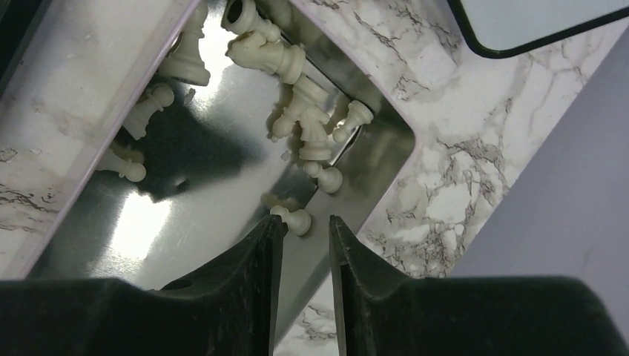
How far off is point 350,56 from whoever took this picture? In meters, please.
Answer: 0.140m
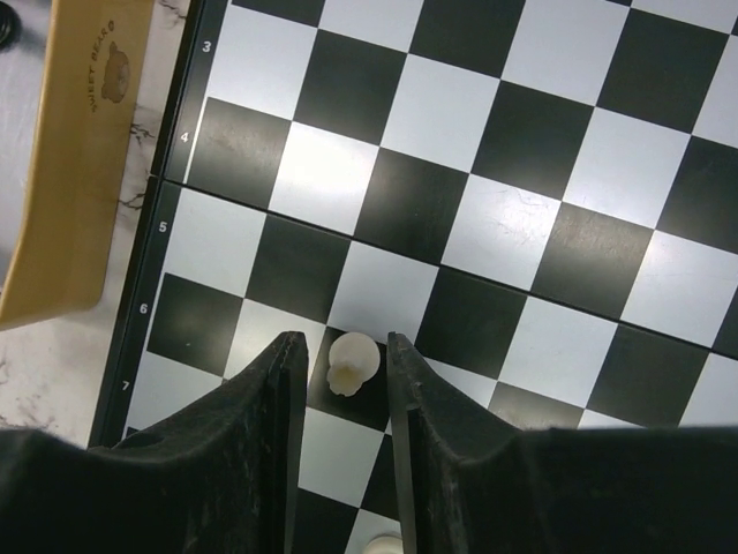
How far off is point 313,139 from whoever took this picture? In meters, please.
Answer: 0.172m
